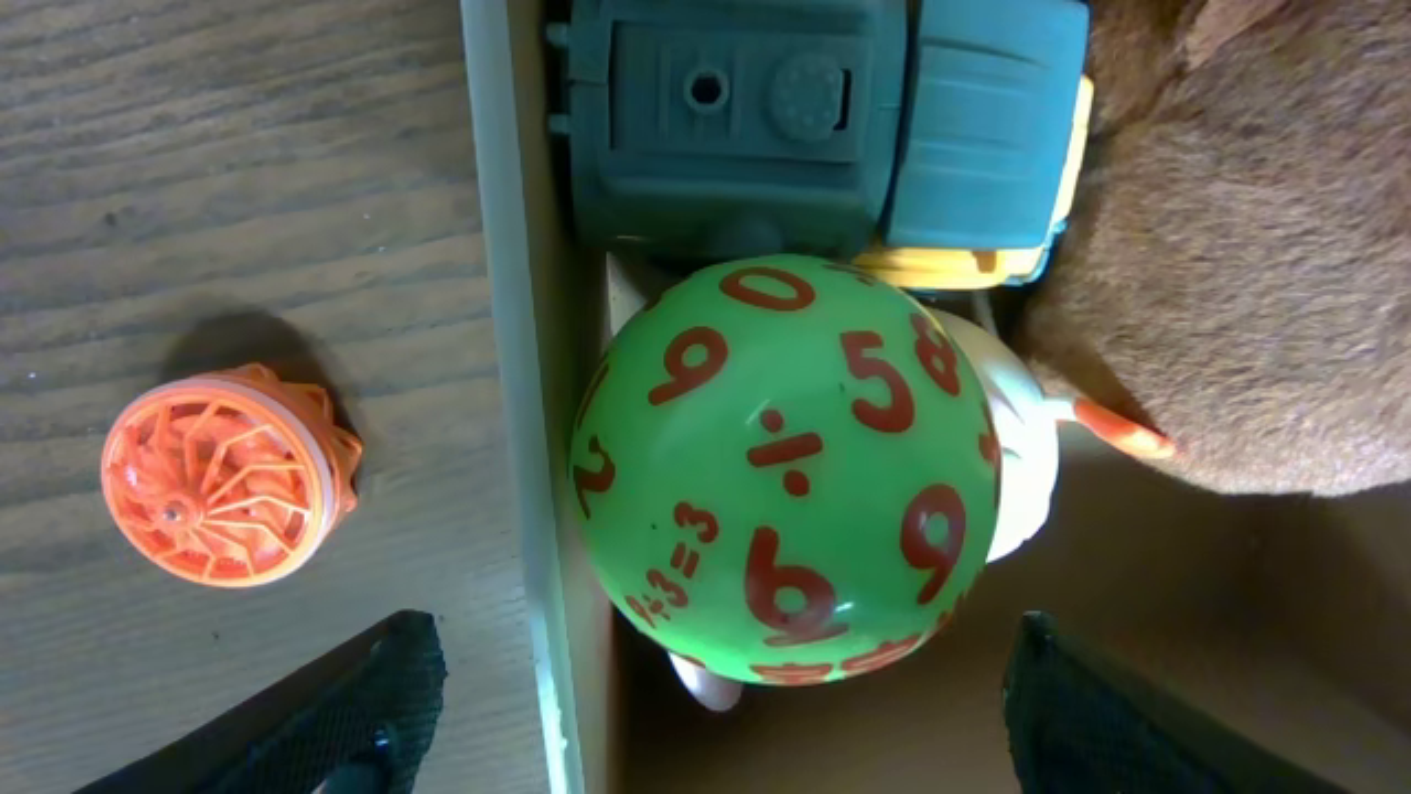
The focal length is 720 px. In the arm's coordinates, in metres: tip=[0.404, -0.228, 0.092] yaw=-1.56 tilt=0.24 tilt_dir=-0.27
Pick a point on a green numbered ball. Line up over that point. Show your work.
Green numbered ball: at (783, 473)
Going straight down, the gripper lands at: (703, 650)
Offset right in the picture ≈ 0.010 m
Offset up in the picture ≈ 0.025 m
Picture right, in the arm's axes = (cos(yaw), sin(yaw)) = (cos(-1.56), sin(-1.56)) = (0.011, -1.000)
Picture up, in the arm's axes = (-sin(yaw), cos(yaw)) = (1.000, 0.011)
Move = offset right · picture right + offset up · picture up = 0.010 · (0.011, -1.000) + 0.025 · (1.000, 0.011) = (0.025, -0.010) m
New position = tip + move = (0.404, -0.228) + (0.025, -0.010) = (0.429, -0.238) m
Length of the move = √(0.025² + (-0.010)²) = 0.027 m
Already lined up (within 0.02 m)? 0.027 ≥ 0.02, so no
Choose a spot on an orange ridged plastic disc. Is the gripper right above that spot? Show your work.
Orange ridged plastic disc: at (228, 473)
Going straight down, the gripper lands at: (703, 650)
Offset right in the picture ≈ -0.105 m
Offset up in the picture ≈ 0.000 m
Picture right, in the arm's axes = (cos(yaw), sin(yaw)) = (cos(-1.56), sin(-1.56)) = (0.011, -1.000)
Picture up, in the arm's axes = (-sin(yaw), cos(yaw)) = (1.000, 0.011)
Move = offset right · picture right + offset up · picture up = -0.105 · (0.011, -1.000) + 0.000 · (1.000, 0.011) = (-0.001, 0.105) m
New position = tip + move = (0.404, -0.228) + (-0.001, 0.105) = (0.403, -0.123) m
Length of the move = √((-0.001)² + 0.105²) = 0.105 m
Lined up (within 0.02 m)? 0.105 ≥ 0.02, so no
